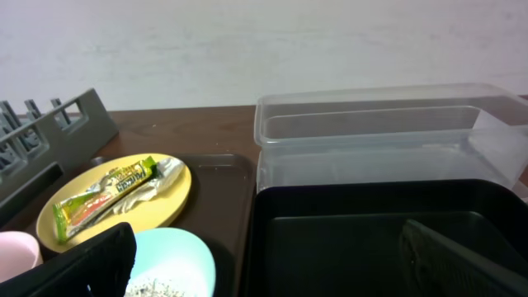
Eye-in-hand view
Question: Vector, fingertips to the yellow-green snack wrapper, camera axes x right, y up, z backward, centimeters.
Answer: [-22.7, -4.3, -23.1]

